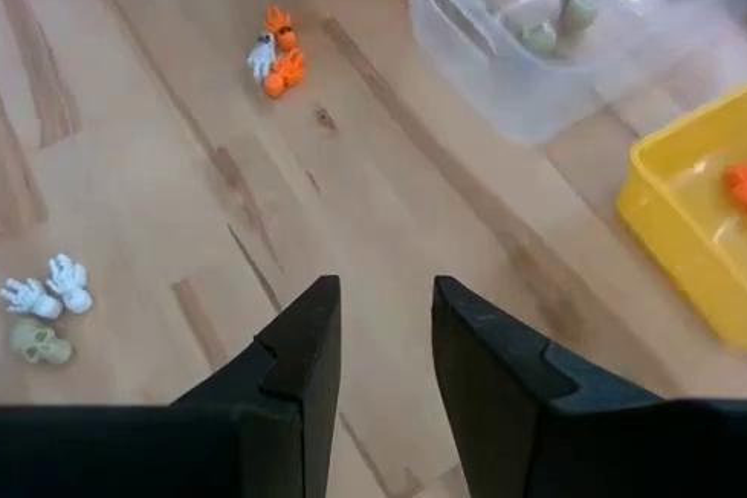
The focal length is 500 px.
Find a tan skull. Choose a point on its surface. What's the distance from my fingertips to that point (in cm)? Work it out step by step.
Where the fingertips would meet: pixel (395, 305), depth ≈ 10.9 cm
Tan skull: pixel (37, 344), depth ≈ 25.2 cm
Forward = object depth - fingertip depth = 25.2 - 10.9 = 14.3 cm
Right of the fingertips ≈ -16.9 cm
Down from the fingertips ≈ 4.5 cm
Total distance = √(forward² + right² + down²) = √(14.3² + (-16.9)² + 4.5²) = 22.6 cm
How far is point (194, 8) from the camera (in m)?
0.351
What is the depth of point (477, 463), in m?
0.080
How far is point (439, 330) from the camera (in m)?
0.096
